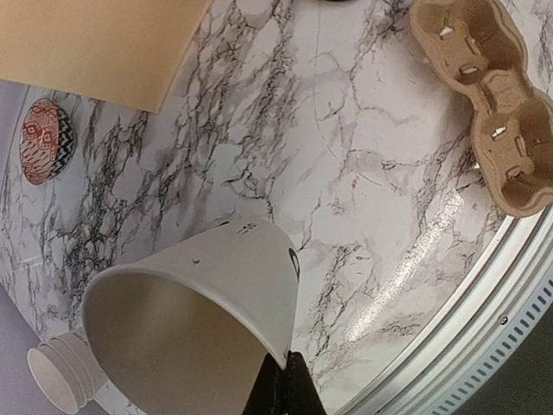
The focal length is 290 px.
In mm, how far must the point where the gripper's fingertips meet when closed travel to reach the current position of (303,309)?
198

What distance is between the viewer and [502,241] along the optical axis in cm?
23.1

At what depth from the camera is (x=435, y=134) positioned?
0.775 ft

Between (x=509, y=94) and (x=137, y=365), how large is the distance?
314mm

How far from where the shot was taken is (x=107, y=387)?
390 millimetres

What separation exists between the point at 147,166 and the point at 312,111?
19.3cm

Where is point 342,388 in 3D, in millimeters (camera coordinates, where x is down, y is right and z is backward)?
(199, 69, -287)

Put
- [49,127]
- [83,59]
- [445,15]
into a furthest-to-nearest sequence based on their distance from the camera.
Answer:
[49,127], [445,15], [83,59]

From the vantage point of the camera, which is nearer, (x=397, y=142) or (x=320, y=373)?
(x=397, y=142)

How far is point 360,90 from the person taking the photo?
0.247 m

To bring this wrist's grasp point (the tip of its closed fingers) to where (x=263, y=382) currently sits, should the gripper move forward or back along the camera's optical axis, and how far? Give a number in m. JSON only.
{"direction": "back", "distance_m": 0.020}

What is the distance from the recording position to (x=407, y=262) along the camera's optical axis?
256mm

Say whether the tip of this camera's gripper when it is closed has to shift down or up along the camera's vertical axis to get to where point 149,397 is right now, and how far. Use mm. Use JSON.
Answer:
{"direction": "down", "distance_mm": 33}

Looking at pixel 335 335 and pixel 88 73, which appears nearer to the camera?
pixel 88 73

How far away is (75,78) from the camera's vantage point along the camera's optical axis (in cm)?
17.2

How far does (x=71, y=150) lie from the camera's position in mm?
307

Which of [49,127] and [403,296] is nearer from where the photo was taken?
[403,296]

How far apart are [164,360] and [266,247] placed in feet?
0.261

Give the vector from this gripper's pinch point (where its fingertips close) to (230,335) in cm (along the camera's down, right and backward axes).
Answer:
(1.3, -2.9, -5.5)

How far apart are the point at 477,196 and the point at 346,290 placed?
15.7 cm

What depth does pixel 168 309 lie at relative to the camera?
13.9 cm

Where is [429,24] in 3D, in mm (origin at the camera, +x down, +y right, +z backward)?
(-171, 133, -203)

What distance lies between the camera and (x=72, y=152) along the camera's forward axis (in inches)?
13.30

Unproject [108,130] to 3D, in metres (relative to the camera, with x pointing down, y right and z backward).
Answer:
(-0.105, -0.221, -0.318)

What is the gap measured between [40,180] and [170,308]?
12.55 inches

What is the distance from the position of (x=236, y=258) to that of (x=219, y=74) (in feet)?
0.772

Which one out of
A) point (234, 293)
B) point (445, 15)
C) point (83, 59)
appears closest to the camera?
point (234, 293)
